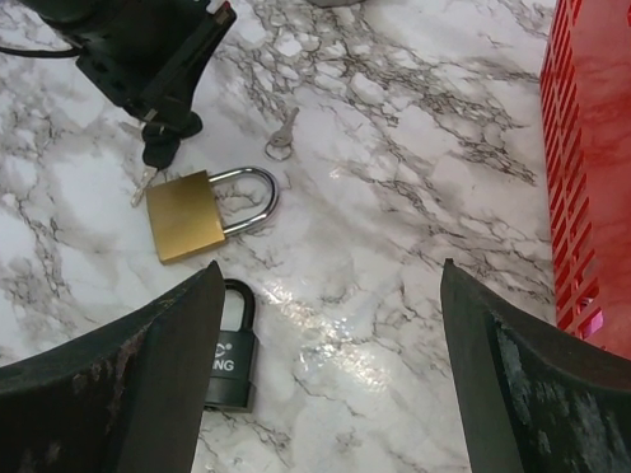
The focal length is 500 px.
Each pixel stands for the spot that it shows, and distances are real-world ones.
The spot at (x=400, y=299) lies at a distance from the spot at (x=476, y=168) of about 126 millimetres.
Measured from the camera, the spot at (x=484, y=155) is 393 millimetres away.
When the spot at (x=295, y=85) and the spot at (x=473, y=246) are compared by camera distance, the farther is the spot at (x=295, y=85).
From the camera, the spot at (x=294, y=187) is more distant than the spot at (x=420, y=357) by 68 millimetres.
